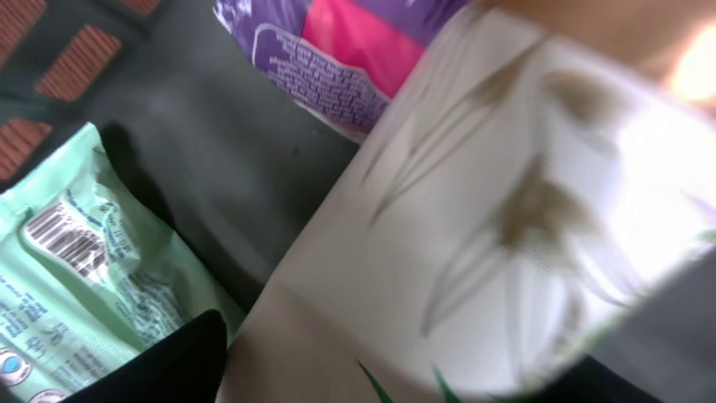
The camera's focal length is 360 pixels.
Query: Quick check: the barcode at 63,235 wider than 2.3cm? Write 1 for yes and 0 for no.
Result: 0
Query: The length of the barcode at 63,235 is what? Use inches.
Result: Approximately 0.9in.
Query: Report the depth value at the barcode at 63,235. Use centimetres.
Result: Approximately 11.2cm.
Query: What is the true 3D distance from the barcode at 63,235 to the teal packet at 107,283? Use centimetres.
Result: Approximately 2.0cm.
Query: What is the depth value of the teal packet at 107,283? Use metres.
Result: Approximately 0.114m.
